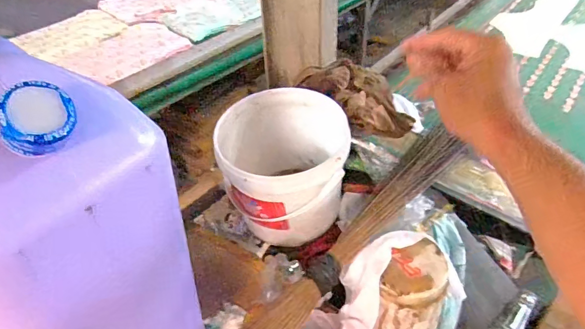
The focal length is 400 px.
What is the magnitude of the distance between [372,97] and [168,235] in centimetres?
54.2

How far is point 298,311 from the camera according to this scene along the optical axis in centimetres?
47.6

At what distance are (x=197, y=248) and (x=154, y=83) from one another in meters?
0.618

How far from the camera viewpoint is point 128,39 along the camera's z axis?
4.061 ft

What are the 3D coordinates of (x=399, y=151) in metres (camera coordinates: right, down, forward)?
(0.200, -0.025, 0.749)

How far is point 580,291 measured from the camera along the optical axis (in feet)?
0.978

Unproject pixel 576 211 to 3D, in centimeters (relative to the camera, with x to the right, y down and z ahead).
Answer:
(20.9, 3.5, 29.8)

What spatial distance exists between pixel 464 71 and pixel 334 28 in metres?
0.534

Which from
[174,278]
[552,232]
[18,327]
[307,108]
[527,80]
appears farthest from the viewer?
[527,80]

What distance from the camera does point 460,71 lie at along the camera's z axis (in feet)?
1.225

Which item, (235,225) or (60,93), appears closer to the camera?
(60,93)

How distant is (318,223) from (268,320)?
0.703 feet

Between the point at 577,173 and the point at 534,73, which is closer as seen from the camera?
the point at 577,173

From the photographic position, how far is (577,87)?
1056 millimetres

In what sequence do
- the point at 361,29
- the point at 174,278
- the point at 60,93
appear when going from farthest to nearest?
the point at 361,29
the point at 174,278
the point at 60,93

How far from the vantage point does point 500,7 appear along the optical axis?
59.19 inches

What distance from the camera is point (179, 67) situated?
3.795ft

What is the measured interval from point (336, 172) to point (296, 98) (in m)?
0.167

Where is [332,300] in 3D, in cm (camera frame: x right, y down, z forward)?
(5.8, 19.6, 57.8)

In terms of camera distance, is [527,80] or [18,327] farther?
[527,80]

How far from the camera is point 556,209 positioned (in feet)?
1.007

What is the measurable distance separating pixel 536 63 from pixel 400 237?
94.4 cm

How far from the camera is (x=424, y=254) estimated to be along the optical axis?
46.7 centimetres
